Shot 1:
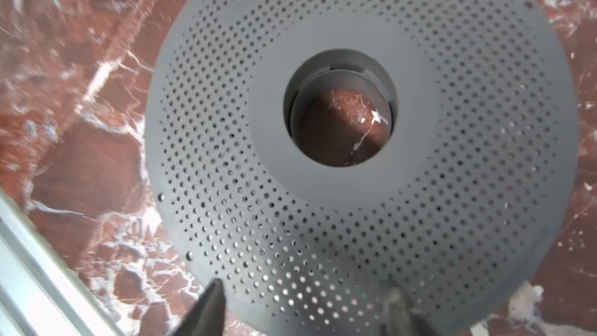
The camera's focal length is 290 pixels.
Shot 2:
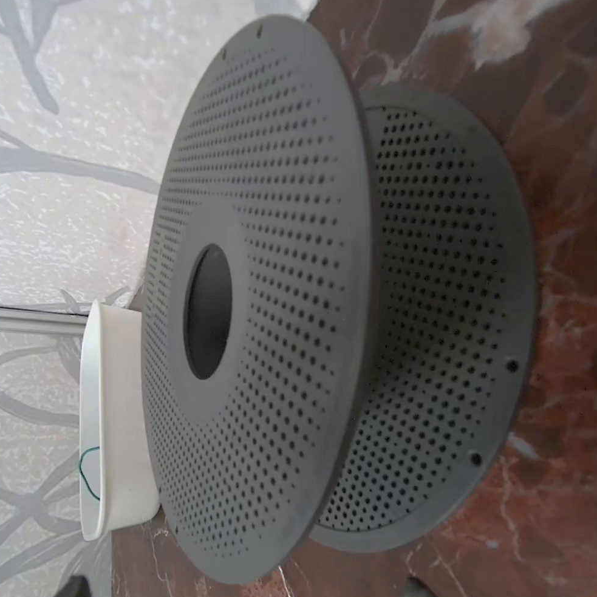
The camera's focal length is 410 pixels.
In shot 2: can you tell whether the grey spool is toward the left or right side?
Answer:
right
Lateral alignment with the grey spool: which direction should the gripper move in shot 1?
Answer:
right
